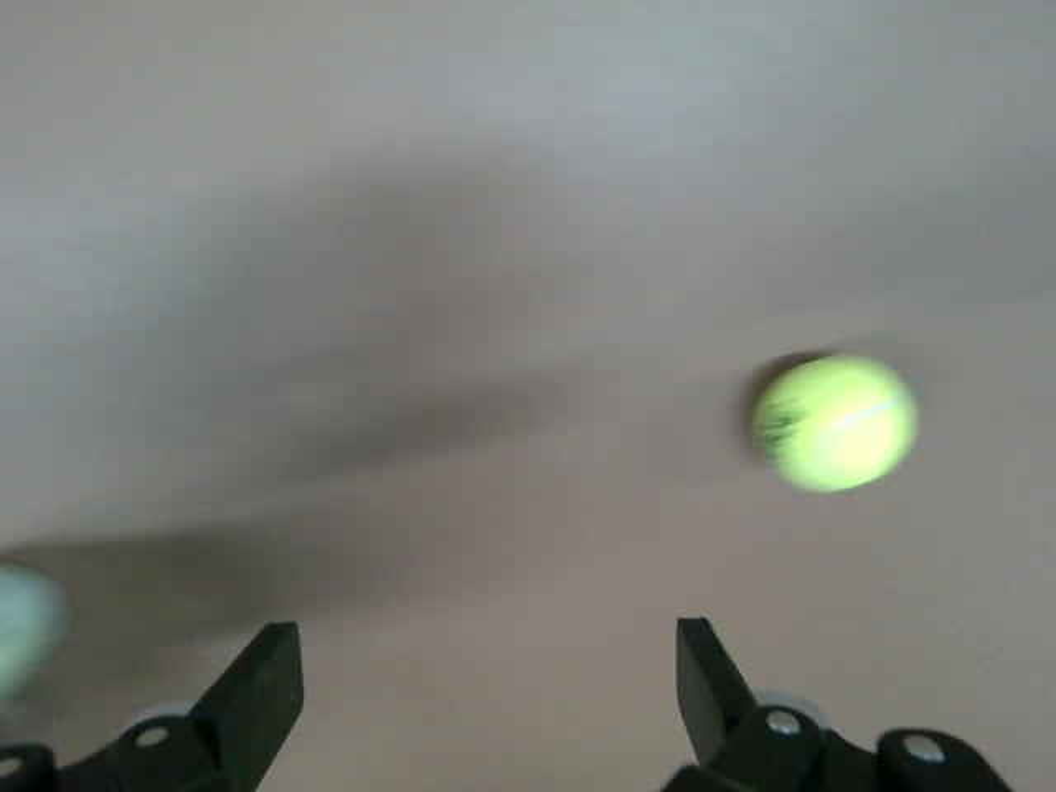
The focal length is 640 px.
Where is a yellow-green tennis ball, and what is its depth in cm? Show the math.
Location: (834, 421)
Endpoints: (807, 363), (867, 482)
Size in pixels = √((867 − 807)² + (482 − 363)²) = 133 px
Real size ≈ 6.6 cm
Distance from the camera = focal length × real size / size in pixels = 640 × 6.6 / 133 = 31.8 cm
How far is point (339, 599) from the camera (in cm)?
41.8
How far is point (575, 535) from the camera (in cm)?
40.1
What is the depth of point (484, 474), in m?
0.38
